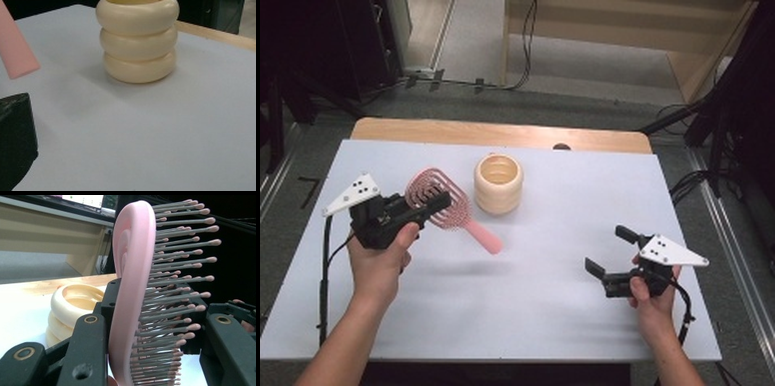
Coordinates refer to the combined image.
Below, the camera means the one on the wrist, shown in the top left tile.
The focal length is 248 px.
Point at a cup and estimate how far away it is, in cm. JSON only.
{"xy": [138, 34], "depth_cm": 28.4}
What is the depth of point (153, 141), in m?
0.241
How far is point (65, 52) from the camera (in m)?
0.419
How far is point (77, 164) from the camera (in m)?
0.222
